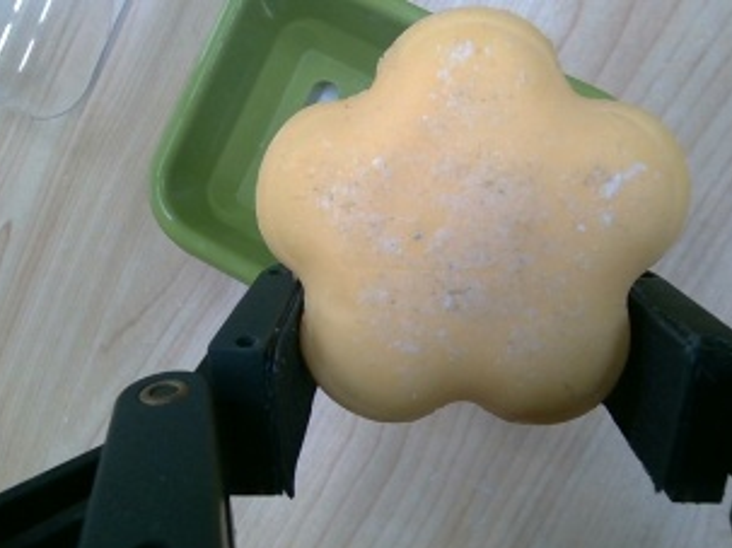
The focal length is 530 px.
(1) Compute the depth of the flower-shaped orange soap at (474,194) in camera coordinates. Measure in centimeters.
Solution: Roughly 6.1 cm
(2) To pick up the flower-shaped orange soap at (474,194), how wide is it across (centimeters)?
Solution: Roughly 5.3 cm
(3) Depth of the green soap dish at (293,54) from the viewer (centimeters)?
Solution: Roughly 16.9 cm
